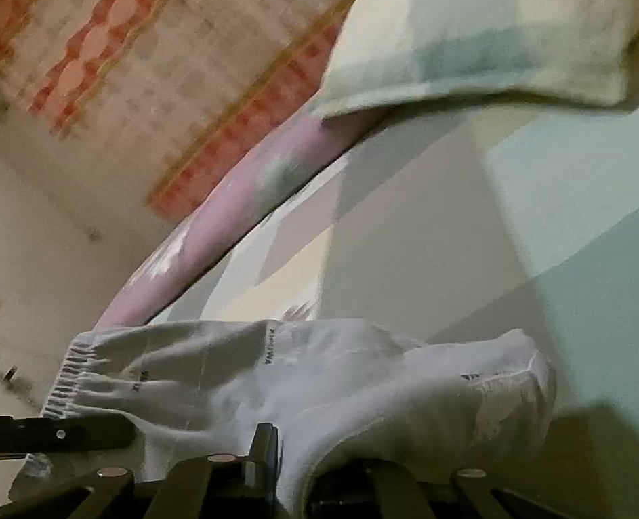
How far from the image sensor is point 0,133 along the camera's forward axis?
2690 mm

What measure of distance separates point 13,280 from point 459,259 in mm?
2454

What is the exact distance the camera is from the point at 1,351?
194.0 cm

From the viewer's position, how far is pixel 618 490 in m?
0.173

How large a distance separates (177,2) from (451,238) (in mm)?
2453

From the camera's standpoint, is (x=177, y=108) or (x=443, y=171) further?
(x=177, y=108)

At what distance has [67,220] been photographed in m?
2.748

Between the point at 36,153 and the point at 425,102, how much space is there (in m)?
2.823

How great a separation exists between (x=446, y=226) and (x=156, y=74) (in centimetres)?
249.8

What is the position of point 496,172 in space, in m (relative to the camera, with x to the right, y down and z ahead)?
(0.173, -0.088, 0.469)

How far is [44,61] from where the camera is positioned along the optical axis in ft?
8.259

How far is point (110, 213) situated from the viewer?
2.994 metres

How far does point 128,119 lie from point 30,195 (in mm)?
746

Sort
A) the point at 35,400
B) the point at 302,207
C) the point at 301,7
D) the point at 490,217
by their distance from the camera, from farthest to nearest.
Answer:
1. the point at 301,7
2. the point at 35,400
3. the point at 302,207
4. the point at 490,217

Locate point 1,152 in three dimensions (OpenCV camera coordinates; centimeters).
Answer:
(-194.0, -71.9, 262.0)

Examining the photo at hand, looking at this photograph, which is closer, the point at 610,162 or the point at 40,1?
the point at 610,162

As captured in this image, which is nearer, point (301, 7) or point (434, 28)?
point (434, 28)

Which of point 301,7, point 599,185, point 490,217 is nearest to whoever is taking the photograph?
point 599,185

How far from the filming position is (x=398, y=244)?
520mm

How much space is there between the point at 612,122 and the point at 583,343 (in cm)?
23.2

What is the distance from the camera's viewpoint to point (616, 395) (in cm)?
20.8

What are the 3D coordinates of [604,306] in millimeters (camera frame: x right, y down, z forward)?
(163, 22, 254)

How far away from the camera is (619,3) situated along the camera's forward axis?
0.360 m
